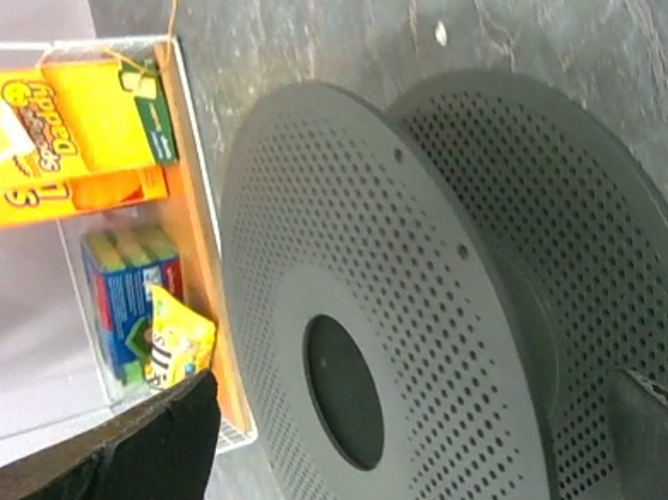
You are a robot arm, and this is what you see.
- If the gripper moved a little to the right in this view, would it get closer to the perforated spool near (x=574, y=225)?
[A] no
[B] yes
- B
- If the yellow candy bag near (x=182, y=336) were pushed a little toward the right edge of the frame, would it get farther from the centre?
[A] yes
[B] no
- B
